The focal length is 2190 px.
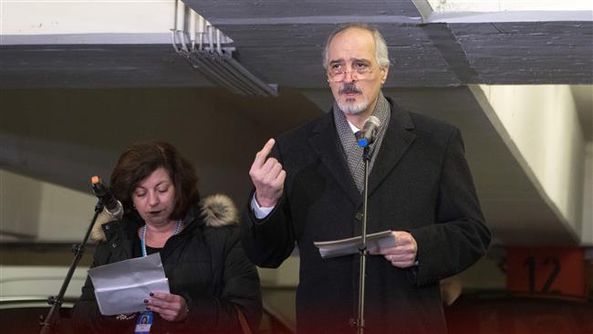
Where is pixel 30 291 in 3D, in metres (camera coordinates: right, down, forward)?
(-1.64, 0.77, 13.48)

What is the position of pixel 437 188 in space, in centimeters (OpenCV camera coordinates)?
(41, 6, 632)

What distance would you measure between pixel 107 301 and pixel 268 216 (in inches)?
46.2

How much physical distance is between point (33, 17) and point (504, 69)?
7.19ft

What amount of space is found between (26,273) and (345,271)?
25.8 feet

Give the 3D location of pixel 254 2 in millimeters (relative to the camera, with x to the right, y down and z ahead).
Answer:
(-156, -617, 8203)

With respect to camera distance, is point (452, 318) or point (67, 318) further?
point (452, 318)

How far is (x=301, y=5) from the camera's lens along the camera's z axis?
27.0ft

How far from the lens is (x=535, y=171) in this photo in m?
15.3

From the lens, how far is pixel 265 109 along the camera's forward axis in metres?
17.1

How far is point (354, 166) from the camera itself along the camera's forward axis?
6.38 m

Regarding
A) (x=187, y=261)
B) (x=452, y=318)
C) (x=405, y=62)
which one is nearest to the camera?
(x=187, y=261)

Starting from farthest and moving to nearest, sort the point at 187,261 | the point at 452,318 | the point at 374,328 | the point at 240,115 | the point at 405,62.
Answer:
the point at 240,115
the point at 452,318
the point at 405,62
the point at 187,261
the point at 374,328

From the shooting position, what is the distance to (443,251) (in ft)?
19.7

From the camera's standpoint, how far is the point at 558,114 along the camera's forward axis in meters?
17.5

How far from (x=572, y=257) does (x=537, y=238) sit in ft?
6.73

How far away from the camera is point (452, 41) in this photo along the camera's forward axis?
898 cm

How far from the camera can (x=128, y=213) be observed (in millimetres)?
7730

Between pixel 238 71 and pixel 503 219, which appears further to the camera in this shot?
pixel 503 219

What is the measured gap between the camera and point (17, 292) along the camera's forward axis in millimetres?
13562

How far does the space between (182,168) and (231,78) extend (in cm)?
328

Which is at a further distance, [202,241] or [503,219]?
[503,219]

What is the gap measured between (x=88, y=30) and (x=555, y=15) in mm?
2579
